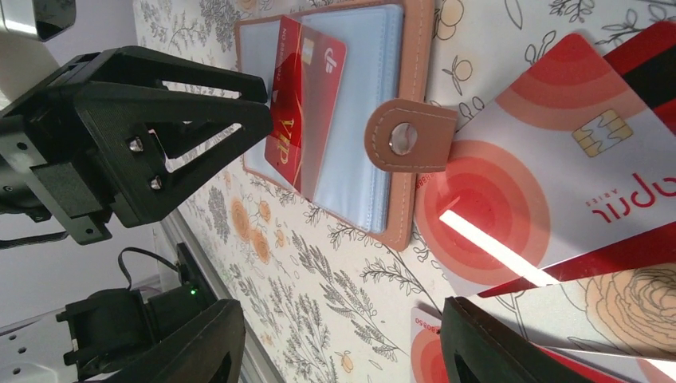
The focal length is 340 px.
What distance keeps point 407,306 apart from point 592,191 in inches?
3.84

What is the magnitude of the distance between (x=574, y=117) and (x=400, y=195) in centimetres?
6.9

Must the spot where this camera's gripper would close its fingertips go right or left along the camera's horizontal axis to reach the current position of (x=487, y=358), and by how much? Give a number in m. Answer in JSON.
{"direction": "right", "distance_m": 0.028}

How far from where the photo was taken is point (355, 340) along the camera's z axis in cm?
20.9

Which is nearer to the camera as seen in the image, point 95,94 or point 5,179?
point 95,94

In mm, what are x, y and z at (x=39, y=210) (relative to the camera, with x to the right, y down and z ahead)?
(-155, 8, 174)

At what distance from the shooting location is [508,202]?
0.378ft

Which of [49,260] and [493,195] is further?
[49,260]

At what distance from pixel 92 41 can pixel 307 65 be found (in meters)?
0.499

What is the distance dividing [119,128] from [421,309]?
0.155 m

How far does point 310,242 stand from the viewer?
226 mm

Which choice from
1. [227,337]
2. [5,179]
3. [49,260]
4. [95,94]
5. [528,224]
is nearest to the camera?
[227,337]

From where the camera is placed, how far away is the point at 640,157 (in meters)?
0.087

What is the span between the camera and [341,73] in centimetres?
15.3

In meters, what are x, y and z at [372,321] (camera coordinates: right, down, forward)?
(0.018, 0.071, 0.191)

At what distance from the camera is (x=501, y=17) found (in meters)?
0.105

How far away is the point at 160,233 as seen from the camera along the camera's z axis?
64.1 cm

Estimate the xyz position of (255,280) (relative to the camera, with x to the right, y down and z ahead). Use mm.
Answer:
(-79, 80, 320)

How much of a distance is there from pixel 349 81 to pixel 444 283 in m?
0.096

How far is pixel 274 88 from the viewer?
19.6cm

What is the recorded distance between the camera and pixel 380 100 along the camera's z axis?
140 mm

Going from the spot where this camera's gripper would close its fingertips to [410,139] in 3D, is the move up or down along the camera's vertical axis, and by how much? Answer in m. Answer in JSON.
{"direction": "up", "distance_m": 0.052}

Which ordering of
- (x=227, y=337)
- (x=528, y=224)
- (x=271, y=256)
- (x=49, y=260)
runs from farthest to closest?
1. (x=49, y=260)
2. (x=271, y=256)
3. (x=528, y=224)
4. (x=227, y=337)

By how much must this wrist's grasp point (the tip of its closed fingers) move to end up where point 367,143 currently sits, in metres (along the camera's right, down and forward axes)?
(0.006, -0.049, 0.009)

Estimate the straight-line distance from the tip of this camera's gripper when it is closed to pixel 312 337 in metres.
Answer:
0.175

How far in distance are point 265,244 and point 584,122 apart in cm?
23.8

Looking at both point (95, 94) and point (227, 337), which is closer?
point (227, 337)
